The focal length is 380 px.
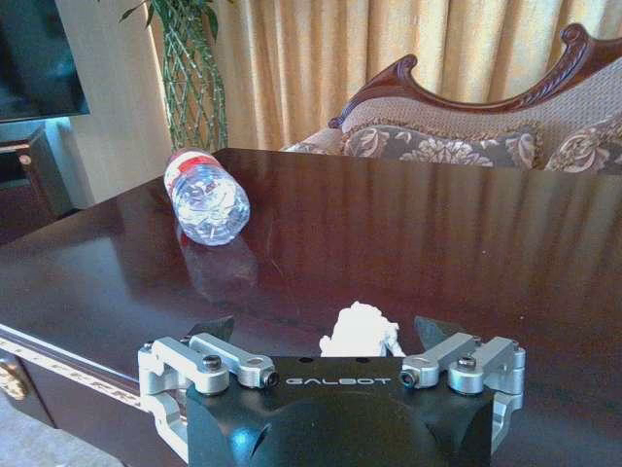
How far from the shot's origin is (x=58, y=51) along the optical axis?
176.9 centimetres

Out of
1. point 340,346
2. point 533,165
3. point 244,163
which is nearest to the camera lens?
point 340,346

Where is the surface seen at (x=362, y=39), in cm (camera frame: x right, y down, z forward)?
(30.4, -105.4, 202.9)

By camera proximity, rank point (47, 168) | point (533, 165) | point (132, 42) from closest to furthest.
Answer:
1. point (533, 165)
2. point (47, 168)
3. point (132, 42)

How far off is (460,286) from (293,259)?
0.135 metres

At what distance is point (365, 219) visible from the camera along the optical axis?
0.389 meters

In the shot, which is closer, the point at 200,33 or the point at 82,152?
the point at 200,33

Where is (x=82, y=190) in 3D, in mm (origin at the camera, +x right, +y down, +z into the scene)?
(-1364, -278, 2299)

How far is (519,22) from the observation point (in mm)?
1741

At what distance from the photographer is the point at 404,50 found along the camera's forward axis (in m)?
1.991

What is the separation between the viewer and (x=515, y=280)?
0.923 ft

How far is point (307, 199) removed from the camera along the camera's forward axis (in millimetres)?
444

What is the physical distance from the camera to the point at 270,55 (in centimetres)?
228.8

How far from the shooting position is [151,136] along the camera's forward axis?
2616 millimetres

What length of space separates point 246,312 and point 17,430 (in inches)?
48.52

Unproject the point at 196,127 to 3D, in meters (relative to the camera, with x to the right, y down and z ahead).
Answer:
(-0.553, -0.544, 1.914)

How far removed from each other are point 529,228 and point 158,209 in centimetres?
39.4

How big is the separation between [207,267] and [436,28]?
6.533 ft

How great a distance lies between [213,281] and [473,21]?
2.049 meters

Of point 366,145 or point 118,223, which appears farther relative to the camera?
point 366,145

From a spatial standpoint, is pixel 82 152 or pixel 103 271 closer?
pixel 103 271

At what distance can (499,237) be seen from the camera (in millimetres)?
339

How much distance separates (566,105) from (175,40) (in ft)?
5.304
